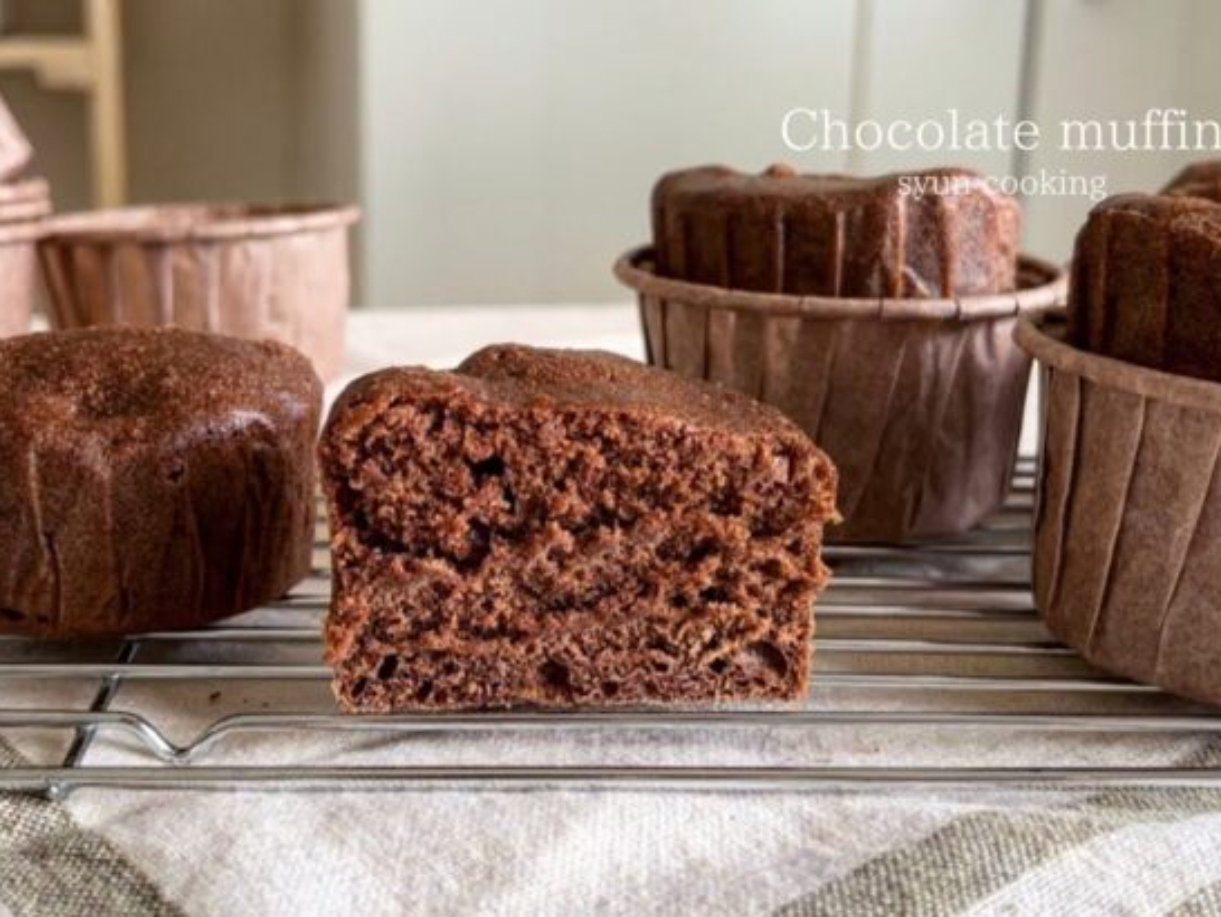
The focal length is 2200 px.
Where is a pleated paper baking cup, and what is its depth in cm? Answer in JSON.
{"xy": [871, 388], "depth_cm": 34.4}
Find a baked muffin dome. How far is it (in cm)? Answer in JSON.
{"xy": [103, 479], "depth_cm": 29.4}
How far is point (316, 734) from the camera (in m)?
0.286
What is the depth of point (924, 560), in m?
0.354
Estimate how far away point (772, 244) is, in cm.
34.4
